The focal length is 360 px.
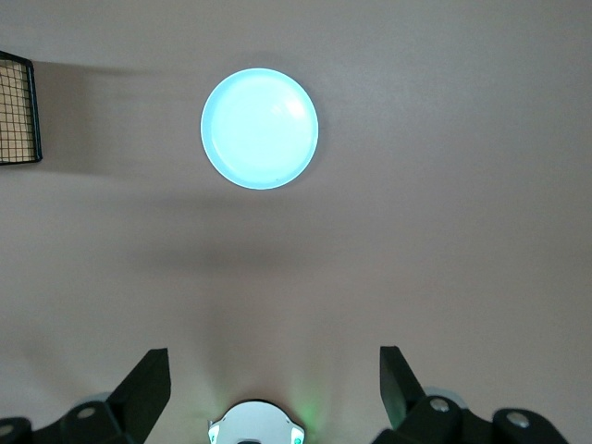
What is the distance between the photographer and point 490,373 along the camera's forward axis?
0.670m

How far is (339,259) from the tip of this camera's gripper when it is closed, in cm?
46.6

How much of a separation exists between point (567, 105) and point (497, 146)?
4.66 inches

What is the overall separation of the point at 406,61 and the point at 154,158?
0.428 meters

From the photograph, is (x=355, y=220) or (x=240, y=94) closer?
(x=240, y=94)

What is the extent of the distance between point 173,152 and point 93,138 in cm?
13.2

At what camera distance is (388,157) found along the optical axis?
0.579 metres

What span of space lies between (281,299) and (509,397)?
0.480 metres

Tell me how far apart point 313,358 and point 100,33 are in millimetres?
650

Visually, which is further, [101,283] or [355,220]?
[101,283]

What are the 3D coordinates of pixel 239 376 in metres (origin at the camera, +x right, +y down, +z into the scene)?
(-0.114, 0.293, 0.685)

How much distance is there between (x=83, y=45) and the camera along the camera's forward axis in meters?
0.548

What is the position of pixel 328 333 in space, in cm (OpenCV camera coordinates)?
(5.6, 20.2, 65.8)

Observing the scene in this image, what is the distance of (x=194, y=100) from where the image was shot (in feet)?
1.854

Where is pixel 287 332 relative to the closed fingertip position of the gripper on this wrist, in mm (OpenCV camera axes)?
(-10, 141, 496)

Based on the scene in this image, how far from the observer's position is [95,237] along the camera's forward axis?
2.044 feet

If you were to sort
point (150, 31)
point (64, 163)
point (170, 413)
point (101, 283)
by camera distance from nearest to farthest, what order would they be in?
1. point (150, 31)
2. point (64, 163)
3. point (101, 283)
4. point (170, 413)

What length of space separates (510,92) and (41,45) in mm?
730

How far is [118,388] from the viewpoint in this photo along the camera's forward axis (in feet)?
0.387

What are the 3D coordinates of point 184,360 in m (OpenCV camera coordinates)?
(-0.217, 0.261, 0.679)

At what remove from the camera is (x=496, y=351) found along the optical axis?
0.659 m

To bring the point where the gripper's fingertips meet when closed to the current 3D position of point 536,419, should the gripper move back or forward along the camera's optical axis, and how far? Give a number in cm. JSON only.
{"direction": "back", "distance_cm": 7.0}

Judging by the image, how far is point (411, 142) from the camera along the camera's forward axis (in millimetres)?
572

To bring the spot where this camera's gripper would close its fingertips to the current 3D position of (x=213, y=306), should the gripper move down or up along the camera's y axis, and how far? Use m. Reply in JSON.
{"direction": "down", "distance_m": 0.091}

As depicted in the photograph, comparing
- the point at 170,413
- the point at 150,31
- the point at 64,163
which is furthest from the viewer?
the point at 170,413

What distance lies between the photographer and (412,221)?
604 millimetres

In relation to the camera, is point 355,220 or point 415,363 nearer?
point 355,220
